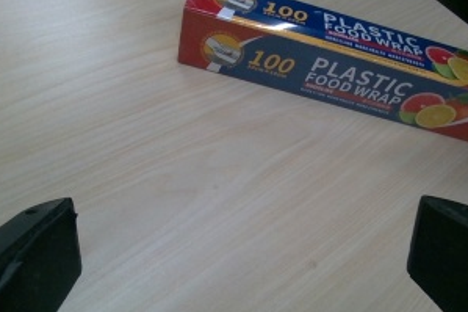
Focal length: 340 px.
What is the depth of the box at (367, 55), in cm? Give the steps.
True span ~ 7.0 cm
Endpoints: (353, 108), (376, 24)
Span in pixels = sqrt((376 - 353)**2 + (108 - 24)**2) = 87 px
Distance = focal length * true span / span in pixels = 340 * 7.0 / 87 = 27.4 cm
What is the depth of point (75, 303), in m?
0.19
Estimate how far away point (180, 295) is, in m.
0.21
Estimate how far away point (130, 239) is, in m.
0.22
